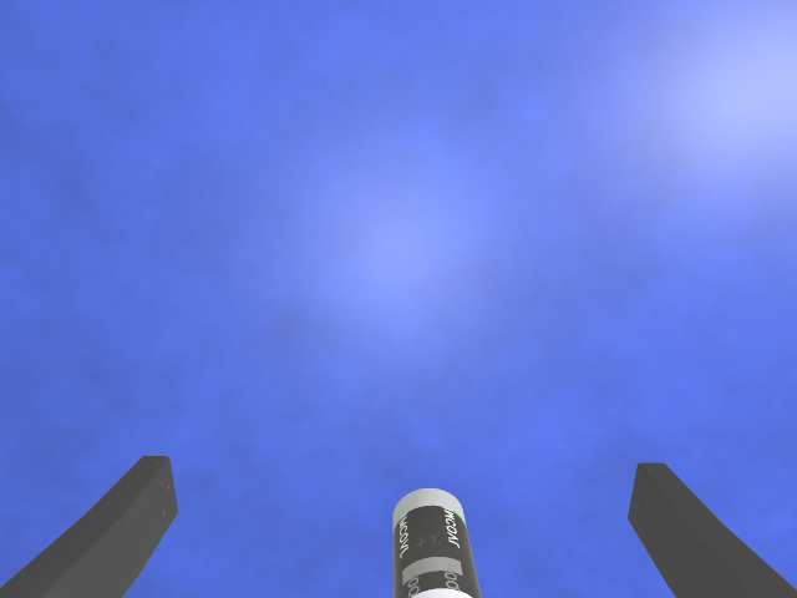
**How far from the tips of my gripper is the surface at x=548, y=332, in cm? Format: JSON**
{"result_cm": 16.9}

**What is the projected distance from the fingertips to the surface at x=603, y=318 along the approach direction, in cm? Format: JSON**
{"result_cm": 15.0}

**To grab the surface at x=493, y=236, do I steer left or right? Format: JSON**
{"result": "right"}

